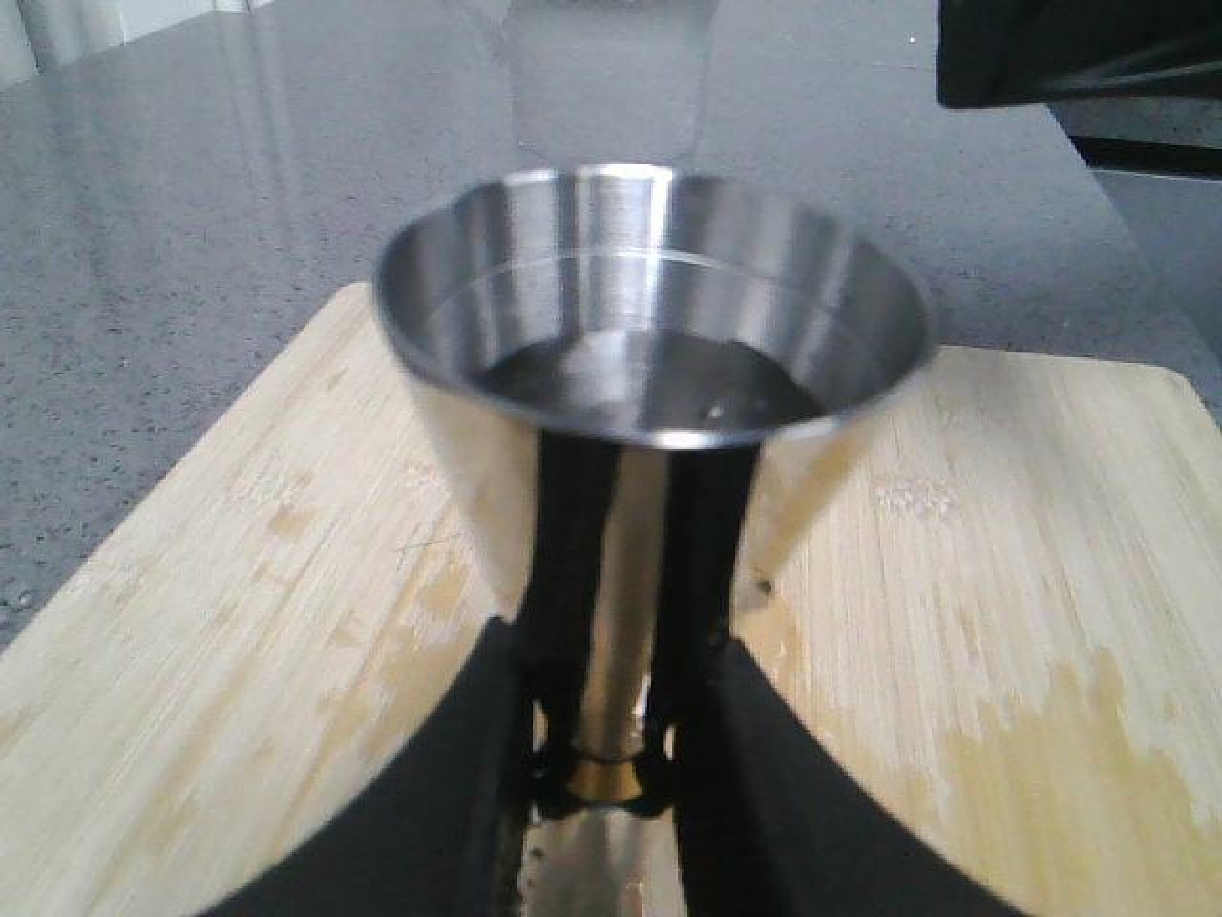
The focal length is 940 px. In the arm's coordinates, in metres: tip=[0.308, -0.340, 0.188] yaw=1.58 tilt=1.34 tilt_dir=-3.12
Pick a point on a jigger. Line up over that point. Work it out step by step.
Jigger: pixel (650, 365)
Spot straight below the gripper: (609, 818)
Gap right in the image ≈ 0.004 m
Gap up in the image ≈ 0.011 m
Image right, in the arm's axes = (cos(yaw), sin(yaw)) = (cos(1.58), sin(1.58)) = (-0.009, 1.000)
Image up, in the arm's axes = (-sin(yaw), cos(yaw)) = (-1.000, -0.009)
Move = gap right × image right + gap up × image up = 0.004 × (-0.009, 1.000) + 0.011 × (-1.000, -0.009) = (-0.011, 0.004) m
Target = tip + move = (0.308, -0.340) + (-0.011, 0.004) = (0.297, -0.336) m
Distance to move = √((-0.011)² + 0.004²) = 0.012 m
Already lined up (within 0.02 m)? 0.012 < 0.02, so yes
